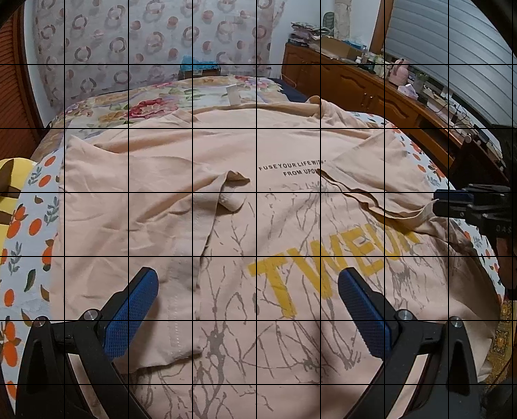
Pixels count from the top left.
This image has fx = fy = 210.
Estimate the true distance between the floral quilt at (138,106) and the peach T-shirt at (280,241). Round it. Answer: about 40 in
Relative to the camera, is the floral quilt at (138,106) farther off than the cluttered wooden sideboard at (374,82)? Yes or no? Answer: no
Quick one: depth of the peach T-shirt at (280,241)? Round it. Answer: about 6 in
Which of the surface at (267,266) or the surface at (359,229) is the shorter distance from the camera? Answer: the surface at (267,266)
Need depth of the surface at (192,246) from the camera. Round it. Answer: about 6 in
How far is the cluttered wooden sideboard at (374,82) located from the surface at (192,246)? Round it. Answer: about 60 in
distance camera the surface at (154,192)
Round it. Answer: about 6 in
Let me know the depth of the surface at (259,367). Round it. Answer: about 4 in
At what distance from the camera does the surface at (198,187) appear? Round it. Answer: about 7 in
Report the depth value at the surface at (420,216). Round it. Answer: about 7 in
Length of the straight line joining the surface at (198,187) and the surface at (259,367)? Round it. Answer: about 6 in
